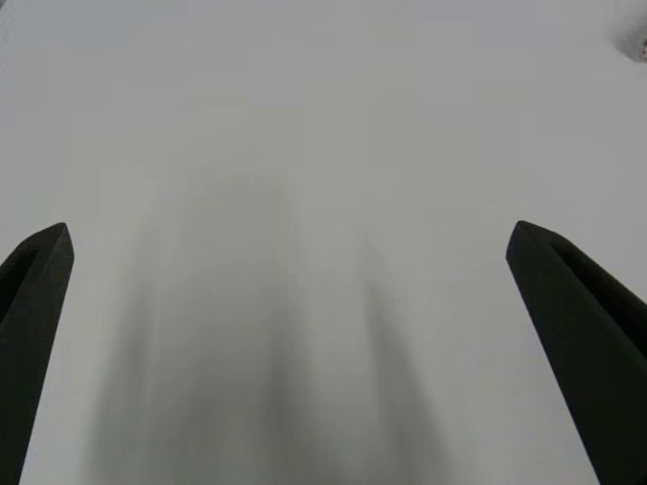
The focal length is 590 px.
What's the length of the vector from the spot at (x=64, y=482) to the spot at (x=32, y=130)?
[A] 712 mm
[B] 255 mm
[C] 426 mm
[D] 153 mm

[B]

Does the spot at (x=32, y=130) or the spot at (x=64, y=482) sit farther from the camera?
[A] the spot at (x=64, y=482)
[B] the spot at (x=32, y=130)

[B]

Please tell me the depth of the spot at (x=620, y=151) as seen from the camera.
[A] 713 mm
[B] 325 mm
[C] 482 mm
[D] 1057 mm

[B]

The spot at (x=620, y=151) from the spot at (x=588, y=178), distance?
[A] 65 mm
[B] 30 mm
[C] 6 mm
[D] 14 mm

[B]

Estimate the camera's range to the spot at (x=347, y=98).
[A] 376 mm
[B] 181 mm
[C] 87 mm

[A]

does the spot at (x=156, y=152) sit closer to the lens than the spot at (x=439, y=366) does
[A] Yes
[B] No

[B]

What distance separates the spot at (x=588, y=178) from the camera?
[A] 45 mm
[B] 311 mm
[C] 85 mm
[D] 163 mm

[B]

